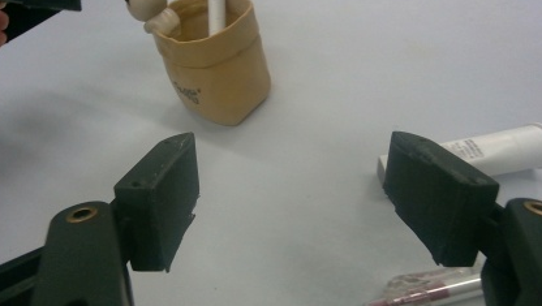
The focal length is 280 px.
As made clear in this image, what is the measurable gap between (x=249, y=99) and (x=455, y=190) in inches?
6.63

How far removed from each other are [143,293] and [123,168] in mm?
103

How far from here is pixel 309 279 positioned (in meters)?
0.148

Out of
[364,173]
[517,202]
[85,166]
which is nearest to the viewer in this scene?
[517,202]

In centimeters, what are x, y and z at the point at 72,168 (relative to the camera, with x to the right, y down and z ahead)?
(-16.4, 1.3, 23.3)

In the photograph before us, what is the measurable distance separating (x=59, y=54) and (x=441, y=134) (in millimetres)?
450

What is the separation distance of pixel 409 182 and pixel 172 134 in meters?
0.196

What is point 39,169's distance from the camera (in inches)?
9.38

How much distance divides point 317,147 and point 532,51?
0.192 m

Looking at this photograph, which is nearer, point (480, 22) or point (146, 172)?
point (146, 172)

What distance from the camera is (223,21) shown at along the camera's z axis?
0.677 feet

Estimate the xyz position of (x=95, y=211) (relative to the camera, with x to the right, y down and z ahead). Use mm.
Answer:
(-41, 14, 66)

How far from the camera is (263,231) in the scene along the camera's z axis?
0.170 m

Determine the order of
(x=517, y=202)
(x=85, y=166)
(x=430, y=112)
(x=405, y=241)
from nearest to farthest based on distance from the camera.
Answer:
(x=517, y=202) < (x=405, y=241) < (x=430, y=112) < (x=85, y=166)

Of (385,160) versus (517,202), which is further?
(385,160)

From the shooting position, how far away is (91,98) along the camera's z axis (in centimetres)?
29.3

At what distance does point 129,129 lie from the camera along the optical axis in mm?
251

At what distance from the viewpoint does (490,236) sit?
6.7 cm

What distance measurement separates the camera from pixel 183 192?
0.084 metres

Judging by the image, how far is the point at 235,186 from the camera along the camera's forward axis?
193 mm

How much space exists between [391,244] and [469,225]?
88mm

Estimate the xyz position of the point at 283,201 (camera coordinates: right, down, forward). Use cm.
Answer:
(0.8, 3.1, 18.0)

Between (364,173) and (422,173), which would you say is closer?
(422,173)
